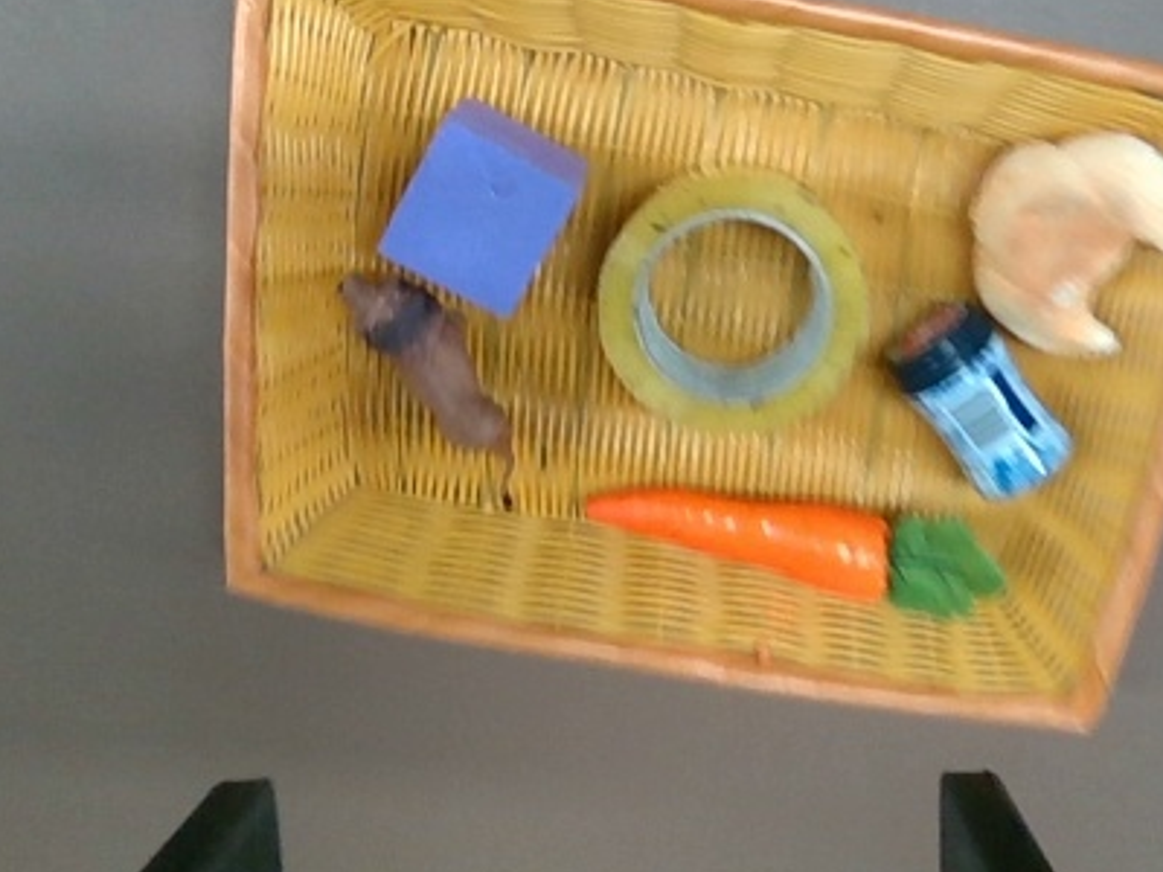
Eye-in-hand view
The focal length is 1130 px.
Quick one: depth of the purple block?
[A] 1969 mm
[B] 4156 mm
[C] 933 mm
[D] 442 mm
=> [D] 442 mm
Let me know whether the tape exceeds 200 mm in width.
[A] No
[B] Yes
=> [A] No
